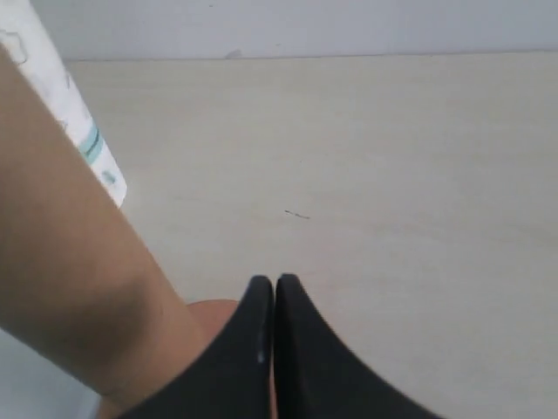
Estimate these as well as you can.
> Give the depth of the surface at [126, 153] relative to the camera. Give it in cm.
Around 44.8 cm.
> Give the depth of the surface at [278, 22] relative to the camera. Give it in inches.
19.7 in from the camera.
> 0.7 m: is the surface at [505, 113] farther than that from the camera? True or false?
false
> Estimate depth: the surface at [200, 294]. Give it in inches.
Approximately 12.5 in.
